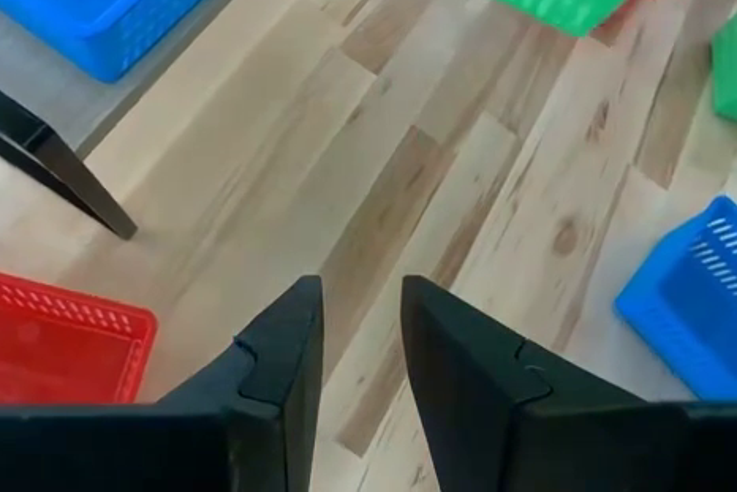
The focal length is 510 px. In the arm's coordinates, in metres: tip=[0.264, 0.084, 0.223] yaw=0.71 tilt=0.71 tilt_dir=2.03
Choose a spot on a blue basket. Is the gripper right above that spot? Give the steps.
Blue basket: pixel (721, 302)
Where the gripper would land: (262, 359)
Gap right in the picture ≈ 0.373 m
Gap up in the picture ≈ 0.049 m
Picture right, in the arm's axes = (cos(yaw), sin(yaw)) = (cos(0.71), sin(0.71)) = (0.758, 0.652)
Picture up, in the arm's axes = (-sin(yaw), cos(yaw)) = (-0.652, 0.758)
Move = gap right × picture right + gap up × picture up = 0.373 × (0.758, 0.652) + 0.049 × (-0.652, 0.758) = (0.251, 0.280) m
Goal = tip + move = (0.264, 0.084) + (0.251, 0.280) = (0.515, 0.364) m
Length of the move = √(0.251² + 0.280²) = 0.376 m
Lined up (within 0.02 m)? 0.376 ≥ 0.02, so no
